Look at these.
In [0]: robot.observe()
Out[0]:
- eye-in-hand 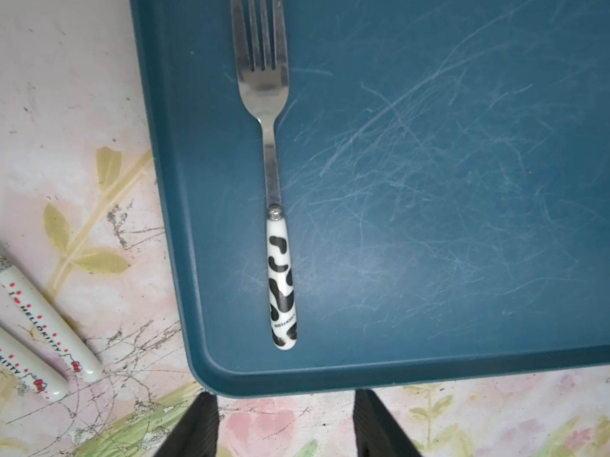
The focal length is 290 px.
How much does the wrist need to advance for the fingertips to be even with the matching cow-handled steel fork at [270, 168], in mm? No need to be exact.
About 85 mm
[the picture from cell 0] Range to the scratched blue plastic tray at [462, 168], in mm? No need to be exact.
About 162 mm
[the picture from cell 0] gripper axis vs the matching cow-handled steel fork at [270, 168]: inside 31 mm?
No
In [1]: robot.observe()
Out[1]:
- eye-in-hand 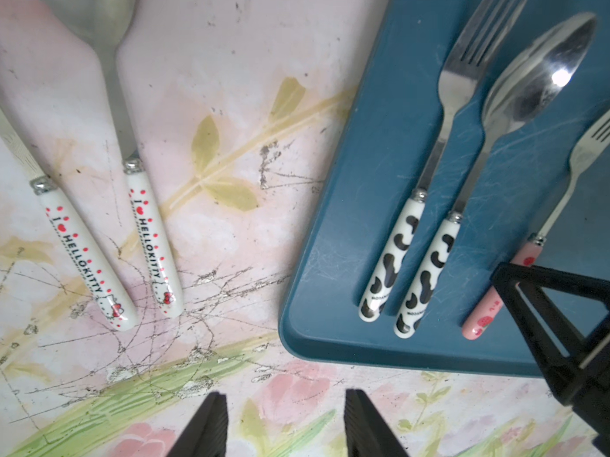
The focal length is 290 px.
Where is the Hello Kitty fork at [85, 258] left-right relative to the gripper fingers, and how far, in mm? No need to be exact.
Left: 101 mm
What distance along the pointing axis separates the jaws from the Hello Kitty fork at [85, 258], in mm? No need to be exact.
About 65 mm
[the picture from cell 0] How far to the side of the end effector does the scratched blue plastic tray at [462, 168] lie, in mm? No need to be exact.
Right: 97 mm
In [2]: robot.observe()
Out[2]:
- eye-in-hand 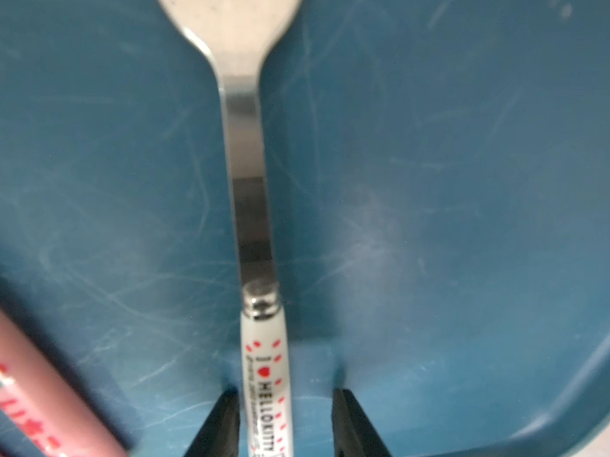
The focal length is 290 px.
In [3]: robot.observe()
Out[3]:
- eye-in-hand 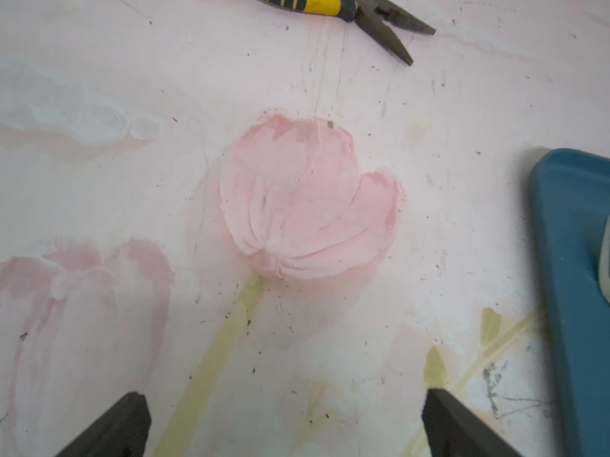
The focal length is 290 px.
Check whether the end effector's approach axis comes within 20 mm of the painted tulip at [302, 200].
No
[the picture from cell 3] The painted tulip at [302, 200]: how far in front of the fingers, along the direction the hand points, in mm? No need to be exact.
About 103 mm
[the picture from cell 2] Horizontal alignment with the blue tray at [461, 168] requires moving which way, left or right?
Right
